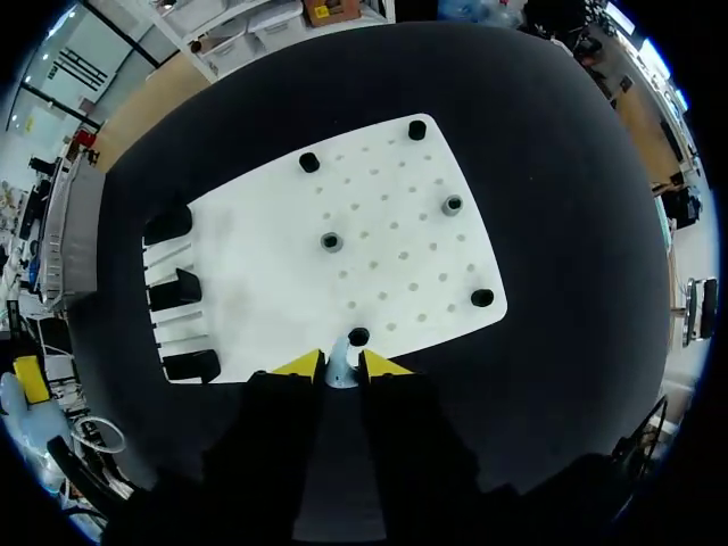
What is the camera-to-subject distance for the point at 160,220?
0.15m

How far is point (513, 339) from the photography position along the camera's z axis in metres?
0.13

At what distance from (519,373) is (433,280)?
4.00 inches

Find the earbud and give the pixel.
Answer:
(339, 369)

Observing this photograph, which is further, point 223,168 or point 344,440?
point 223,168

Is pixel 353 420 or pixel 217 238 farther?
pixel 217 238

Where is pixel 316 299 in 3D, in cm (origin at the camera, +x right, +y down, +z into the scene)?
(-2.1, 2.2, 15.2)

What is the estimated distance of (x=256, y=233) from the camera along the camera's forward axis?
0.533 ft

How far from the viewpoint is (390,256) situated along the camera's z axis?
0.15m

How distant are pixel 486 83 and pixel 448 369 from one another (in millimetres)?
252

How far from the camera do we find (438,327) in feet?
0.45

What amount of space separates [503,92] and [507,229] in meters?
0.14

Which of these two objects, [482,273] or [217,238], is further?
[217,238]

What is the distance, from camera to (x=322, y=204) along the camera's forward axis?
0.513ft

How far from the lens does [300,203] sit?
6.25 inches

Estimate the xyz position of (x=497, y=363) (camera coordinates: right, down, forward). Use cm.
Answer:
(10.3, 6.8, 13.5)

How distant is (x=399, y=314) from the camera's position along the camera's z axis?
5.62 inches

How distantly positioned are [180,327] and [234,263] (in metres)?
0.09
